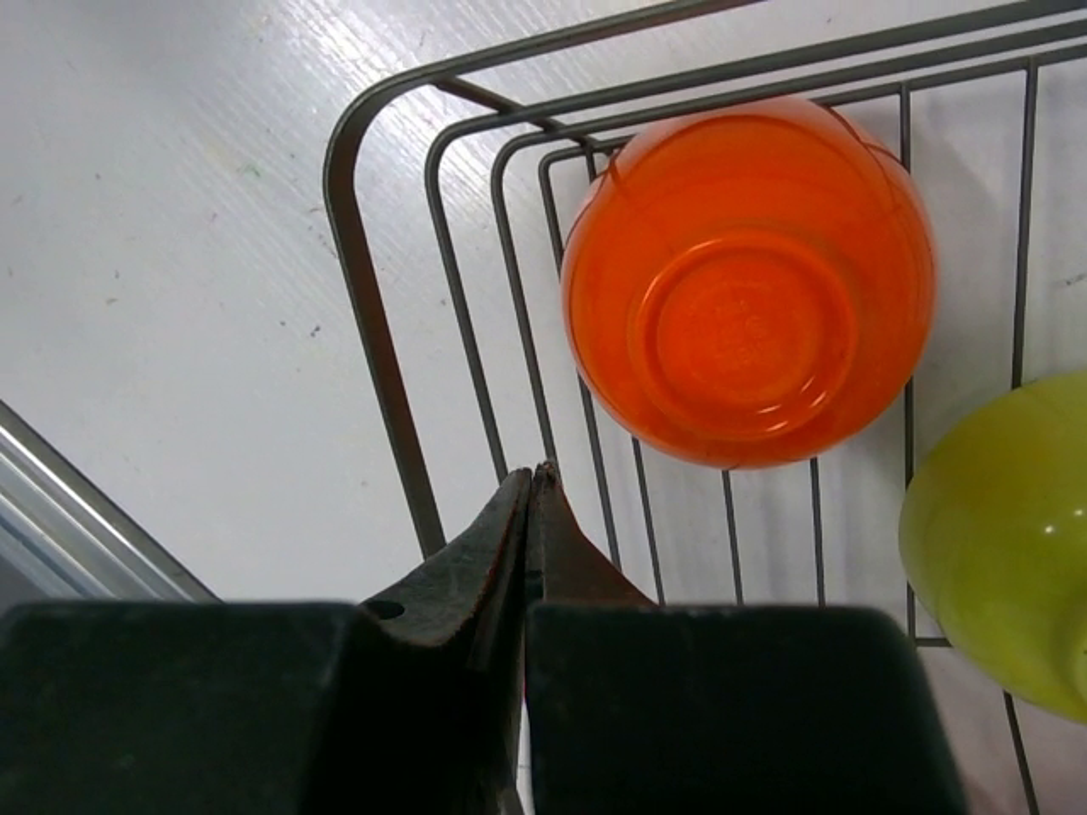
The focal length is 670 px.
The physical width of the red-orange bowl at column 748, row 281 comes out to 9 cm.
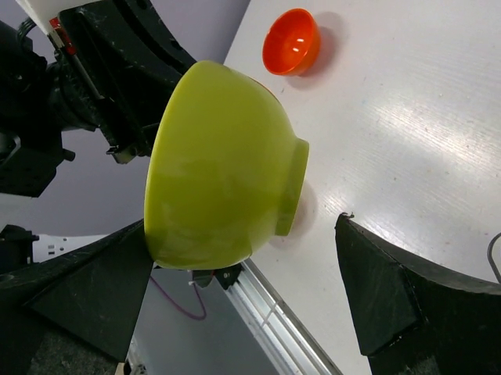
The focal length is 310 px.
The physical width of the bowl at column 219, row 168 comes out to 7 cm.
